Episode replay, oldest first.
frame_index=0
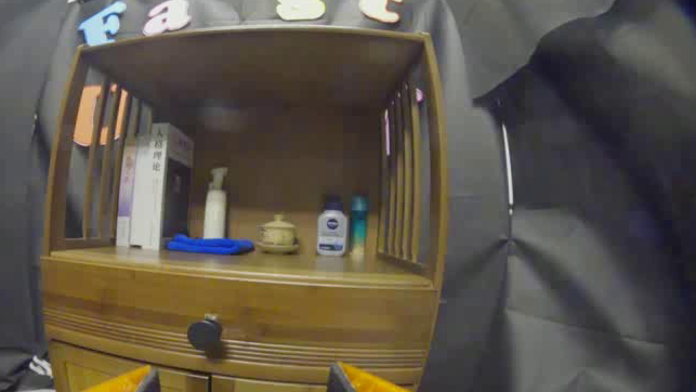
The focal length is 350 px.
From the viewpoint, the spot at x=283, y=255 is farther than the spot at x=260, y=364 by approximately 29.3 cm.
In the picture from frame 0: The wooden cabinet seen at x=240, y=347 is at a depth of 36.7 cm.
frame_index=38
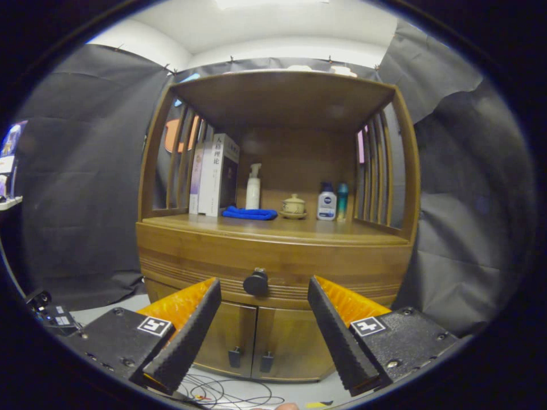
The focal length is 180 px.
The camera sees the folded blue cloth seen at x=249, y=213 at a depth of 49.9 cm.
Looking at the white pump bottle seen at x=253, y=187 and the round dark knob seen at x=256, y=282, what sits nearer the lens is the round dark knob.
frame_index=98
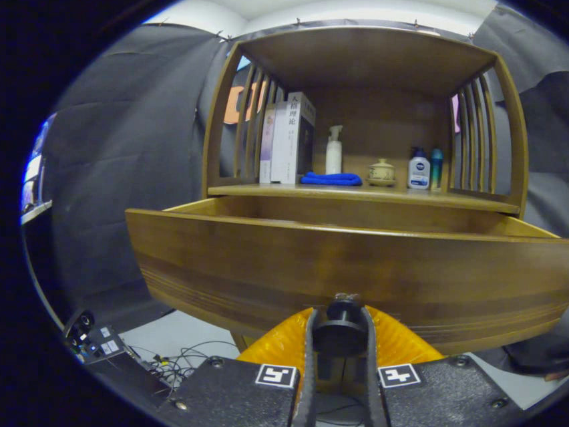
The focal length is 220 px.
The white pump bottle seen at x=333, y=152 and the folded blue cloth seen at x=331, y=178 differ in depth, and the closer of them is the folded blue cloth.
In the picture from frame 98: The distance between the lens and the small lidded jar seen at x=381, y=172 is 50.4 cm.
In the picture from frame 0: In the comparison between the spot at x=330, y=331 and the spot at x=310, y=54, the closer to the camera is the spot at x=330, y=331.
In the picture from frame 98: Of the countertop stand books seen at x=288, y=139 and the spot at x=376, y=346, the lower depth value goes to the spot at x=376, y=346.
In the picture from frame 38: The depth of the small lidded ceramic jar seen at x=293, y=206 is 55.4 cm.
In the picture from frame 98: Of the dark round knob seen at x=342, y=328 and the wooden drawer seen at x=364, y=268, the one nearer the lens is the dark round knob.
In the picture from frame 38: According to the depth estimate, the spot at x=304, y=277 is 27.6 cm from the camera.
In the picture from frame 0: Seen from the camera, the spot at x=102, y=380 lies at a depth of 33.0 cm.
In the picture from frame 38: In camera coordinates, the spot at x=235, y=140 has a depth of 65.3 cm.
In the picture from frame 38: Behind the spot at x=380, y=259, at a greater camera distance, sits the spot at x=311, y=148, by 36.1 cm.
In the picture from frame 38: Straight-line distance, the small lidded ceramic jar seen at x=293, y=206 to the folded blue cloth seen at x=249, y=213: 13.8 cm.
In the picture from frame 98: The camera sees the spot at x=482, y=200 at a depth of 25.0 cm.
